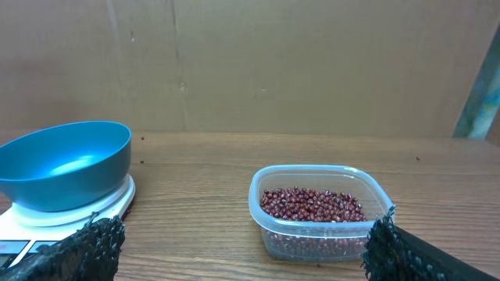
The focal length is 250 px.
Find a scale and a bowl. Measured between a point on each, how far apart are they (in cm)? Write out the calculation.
Scale: pixel (32, 229), depth ≈ 30.6 cm
Bowl: pixel (306, 241), depth ≈ 26.0 cm
Gap in the image plane ≈ 32.3 cm
Depth gap = 30.6 − 26.0 = 4.6 cm
Distance = √(gap in the image plane² + depth gap²) = √(32.3² + 4.6²) = 32.6 cm
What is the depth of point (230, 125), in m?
0.627
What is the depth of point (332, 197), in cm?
33.9
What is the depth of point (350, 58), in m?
0.548
